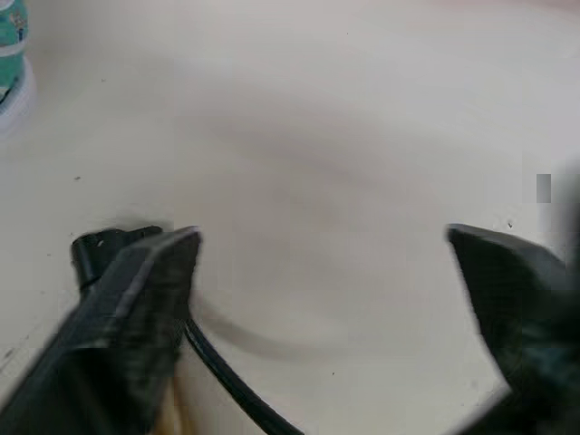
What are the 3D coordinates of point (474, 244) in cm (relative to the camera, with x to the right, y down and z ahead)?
(4.7, 0.7, 8.8)

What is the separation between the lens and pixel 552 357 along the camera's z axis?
6.2cm

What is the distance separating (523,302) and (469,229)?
2.9 cm

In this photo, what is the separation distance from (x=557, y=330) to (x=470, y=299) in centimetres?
3.3

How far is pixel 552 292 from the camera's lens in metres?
0.061

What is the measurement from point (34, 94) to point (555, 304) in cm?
30.9

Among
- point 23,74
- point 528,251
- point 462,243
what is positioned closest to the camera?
point 528,251

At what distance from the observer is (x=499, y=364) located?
0.077 meters

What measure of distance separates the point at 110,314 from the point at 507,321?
7.7 cm

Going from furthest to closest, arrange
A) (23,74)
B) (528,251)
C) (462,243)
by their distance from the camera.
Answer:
(23,74) → (462,243) → (528,251)

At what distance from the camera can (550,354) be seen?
6.2cm

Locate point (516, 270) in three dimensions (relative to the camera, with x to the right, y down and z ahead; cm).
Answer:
(4.6, 1.1, 7.0)

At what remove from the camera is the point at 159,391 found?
0.070m

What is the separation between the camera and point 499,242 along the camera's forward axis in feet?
0.255

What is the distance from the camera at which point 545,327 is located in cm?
6.3

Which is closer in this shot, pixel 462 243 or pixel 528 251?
pixel 528 251

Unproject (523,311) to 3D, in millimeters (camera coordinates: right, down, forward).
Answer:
(46, 19, 68)

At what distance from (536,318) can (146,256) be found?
0.076 metres

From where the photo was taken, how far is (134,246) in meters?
0.075

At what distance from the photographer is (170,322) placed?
0.252ft
